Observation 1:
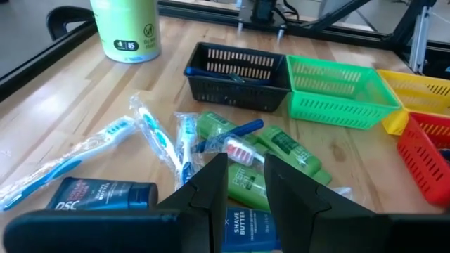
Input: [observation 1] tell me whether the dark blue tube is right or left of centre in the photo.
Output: Left
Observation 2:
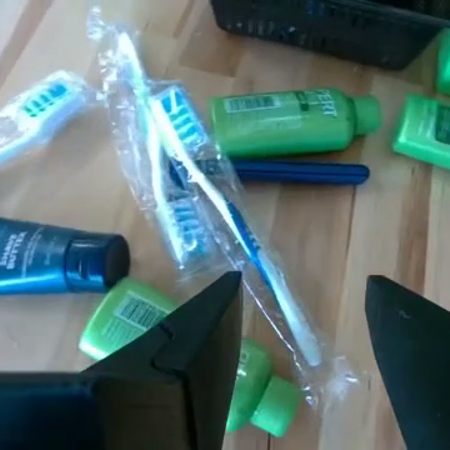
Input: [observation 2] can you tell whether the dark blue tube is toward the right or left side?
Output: Left
